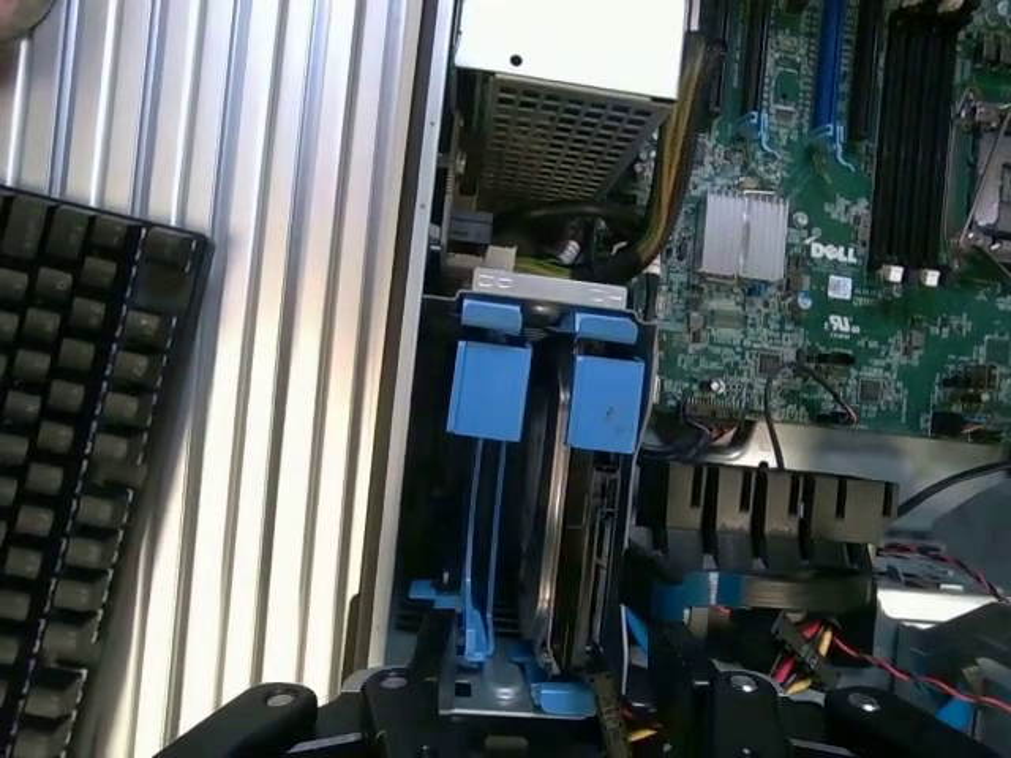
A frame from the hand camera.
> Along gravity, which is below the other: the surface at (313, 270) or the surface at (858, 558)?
surface at (313, 270)
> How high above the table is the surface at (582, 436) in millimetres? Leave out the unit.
165
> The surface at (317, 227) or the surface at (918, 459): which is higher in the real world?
surface at (918, 459)
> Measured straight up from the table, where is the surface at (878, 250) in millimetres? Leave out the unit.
36
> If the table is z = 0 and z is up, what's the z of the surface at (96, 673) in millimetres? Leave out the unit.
24
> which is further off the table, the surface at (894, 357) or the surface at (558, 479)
surface at (558, 479)
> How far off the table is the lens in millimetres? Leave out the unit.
333
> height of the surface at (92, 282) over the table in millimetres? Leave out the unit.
38
